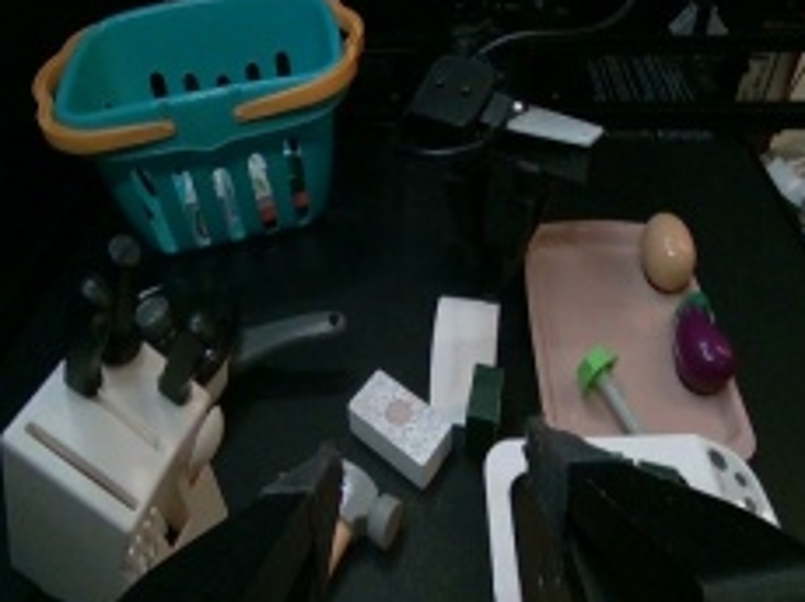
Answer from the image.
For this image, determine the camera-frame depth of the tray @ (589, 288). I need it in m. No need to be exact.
approximately 0.47 metres
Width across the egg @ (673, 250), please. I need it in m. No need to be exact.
approximately 0.04 metres
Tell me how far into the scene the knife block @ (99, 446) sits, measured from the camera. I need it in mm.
approximately 249 millimetres
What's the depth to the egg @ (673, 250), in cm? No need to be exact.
approximately 45 centimetres
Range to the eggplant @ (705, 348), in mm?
approximately 395 millimetres
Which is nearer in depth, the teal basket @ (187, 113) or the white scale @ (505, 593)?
the white scale
